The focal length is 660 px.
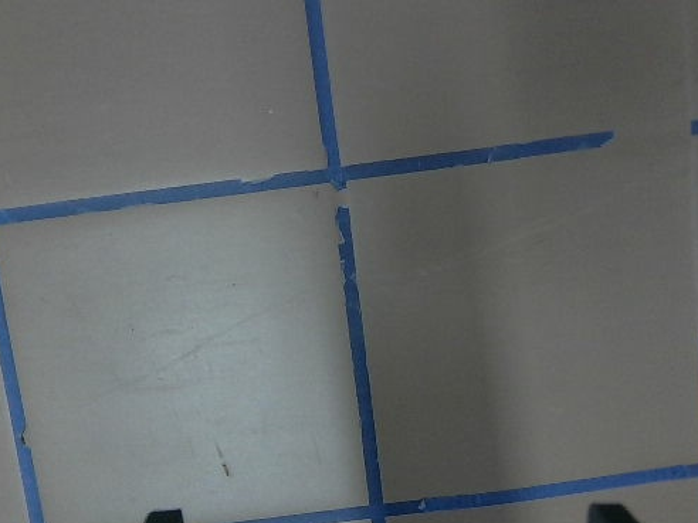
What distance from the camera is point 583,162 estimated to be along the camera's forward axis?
44.5 cm

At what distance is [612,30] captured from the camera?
436 mm

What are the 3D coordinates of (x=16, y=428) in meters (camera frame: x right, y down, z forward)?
(-0.234, 0.118, 0.452)

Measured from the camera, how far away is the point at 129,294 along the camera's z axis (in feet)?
1.458

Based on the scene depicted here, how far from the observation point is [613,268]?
45.3cm

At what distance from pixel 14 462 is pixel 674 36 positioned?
535 mm

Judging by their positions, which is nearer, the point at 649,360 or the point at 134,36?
the point at 134,36

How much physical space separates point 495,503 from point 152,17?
408 millimetres

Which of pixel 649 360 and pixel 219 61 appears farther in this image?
pixel 649 360

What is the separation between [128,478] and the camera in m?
0.458

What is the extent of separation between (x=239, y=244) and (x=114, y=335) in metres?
0.107

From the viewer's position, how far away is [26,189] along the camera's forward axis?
1.426 feet

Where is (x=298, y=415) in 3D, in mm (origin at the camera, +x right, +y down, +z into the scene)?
(-35, 109, 457)

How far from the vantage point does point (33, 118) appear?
43.0cm

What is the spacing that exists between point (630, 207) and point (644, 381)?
0.123m

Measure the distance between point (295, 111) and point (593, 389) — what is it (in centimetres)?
28.1

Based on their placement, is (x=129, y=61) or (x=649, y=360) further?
(x=649, y=360)

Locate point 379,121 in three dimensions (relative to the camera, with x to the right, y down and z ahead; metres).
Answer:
(0.020, -0.093, 0.438)

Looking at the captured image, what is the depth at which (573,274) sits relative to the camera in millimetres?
453

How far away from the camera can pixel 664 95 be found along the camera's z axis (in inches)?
17.40

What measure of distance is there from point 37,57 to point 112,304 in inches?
6.62
